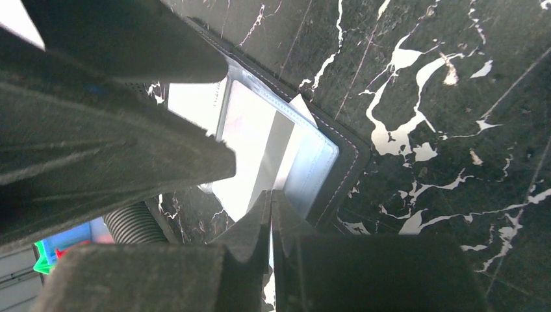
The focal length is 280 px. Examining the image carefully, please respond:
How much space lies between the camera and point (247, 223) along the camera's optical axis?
0.10m

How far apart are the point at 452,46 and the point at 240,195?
0.13 meters

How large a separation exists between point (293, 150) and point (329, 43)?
0.05 metres

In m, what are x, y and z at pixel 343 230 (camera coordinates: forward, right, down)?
(0.135, 0.032, 0.034)

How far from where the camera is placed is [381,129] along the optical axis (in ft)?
0.36

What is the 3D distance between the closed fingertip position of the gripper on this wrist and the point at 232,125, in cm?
4.8

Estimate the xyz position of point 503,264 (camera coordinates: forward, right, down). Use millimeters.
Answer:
(89, 73, 34)

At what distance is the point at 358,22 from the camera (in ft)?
0.35

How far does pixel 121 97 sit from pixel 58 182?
3.3 centimetres

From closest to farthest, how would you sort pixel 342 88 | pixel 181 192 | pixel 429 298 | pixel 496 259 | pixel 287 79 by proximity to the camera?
pixel 429 298, pixel 496 259, pixel 342 88, pixel 287 79, pixel 181 192

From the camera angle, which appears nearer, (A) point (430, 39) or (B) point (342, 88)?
(A) point (430, 39)

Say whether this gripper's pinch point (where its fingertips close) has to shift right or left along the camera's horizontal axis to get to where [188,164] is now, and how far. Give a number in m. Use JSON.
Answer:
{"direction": "left", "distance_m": 0.026}

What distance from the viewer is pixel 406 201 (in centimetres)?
10.9

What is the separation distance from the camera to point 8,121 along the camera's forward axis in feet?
0.20

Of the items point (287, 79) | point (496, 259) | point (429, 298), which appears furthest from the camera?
point (287, 79)

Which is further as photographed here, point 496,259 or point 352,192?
point 352,192

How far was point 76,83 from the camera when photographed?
0.06 metres

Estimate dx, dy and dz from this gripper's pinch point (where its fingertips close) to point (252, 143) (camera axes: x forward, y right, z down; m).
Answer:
(0.007, -0.011, -0.028)

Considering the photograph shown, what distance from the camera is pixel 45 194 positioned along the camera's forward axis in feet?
0.27

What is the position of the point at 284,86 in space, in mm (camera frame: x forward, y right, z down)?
(141, 4, -36)

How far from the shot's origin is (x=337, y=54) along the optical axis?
117mm

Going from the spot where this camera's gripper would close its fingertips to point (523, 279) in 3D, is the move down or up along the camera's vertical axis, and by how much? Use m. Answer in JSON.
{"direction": "down", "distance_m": 0.018}

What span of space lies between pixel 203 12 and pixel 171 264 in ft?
0.61

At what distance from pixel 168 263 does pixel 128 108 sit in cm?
5.3

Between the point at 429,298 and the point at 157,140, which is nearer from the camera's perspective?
the point at 429,298

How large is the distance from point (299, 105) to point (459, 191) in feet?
0.24

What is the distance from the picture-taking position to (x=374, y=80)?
10.7 cm
